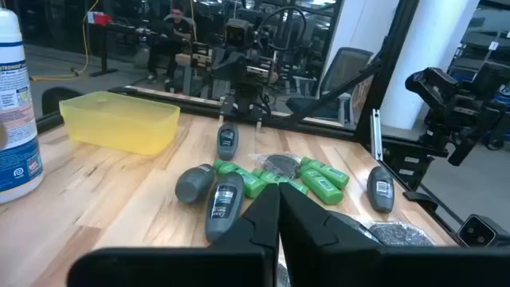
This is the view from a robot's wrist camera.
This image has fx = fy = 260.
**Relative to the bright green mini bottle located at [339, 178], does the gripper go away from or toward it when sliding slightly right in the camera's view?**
toward

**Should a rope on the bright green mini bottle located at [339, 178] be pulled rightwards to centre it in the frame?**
no

